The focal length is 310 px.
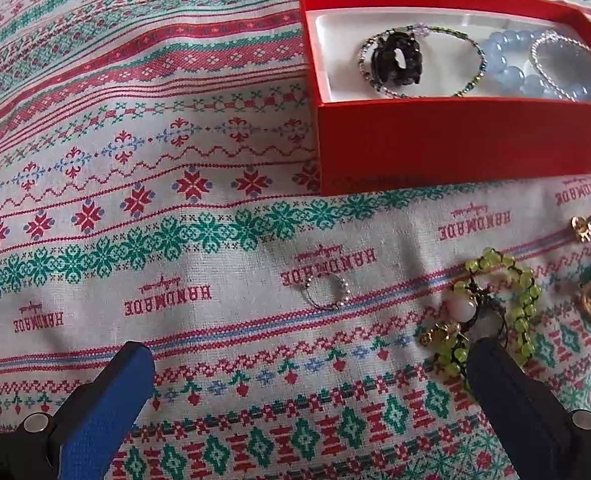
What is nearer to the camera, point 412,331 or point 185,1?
point 412,331

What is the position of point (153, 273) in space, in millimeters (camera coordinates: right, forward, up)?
(-64, 157, -15)

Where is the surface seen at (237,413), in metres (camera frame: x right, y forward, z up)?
(-0.024, 0.133, -0.069)

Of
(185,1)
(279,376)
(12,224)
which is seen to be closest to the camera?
(279,376)

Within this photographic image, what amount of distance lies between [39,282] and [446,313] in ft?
0.64

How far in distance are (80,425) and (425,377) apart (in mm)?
125

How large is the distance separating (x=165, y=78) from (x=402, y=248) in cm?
17.3

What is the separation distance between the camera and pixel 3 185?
0.574ft

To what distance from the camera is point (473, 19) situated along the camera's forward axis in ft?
0.55

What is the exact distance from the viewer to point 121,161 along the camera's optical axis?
6.93 inches

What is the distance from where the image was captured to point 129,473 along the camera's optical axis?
0.400 ft

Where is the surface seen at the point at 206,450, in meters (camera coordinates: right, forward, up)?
(-0.037, 0.127, -0.085)

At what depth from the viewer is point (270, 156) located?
0.18 metres

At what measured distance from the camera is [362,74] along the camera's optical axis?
15.6 cm

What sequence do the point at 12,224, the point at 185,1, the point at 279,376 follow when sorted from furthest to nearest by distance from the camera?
the point at 185,1
the point at 12,224
the point at 279,376

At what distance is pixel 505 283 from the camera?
14.7 centimetres

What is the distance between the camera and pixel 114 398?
81 millimetres

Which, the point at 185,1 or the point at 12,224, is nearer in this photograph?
the point at 12,224

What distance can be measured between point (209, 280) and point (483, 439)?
0.14 meters

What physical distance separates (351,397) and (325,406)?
0.43 inches

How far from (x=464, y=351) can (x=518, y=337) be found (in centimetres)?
2.7

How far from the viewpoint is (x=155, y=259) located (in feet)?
0.52

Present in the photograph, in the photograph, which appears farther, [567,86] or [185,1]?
[185,1]
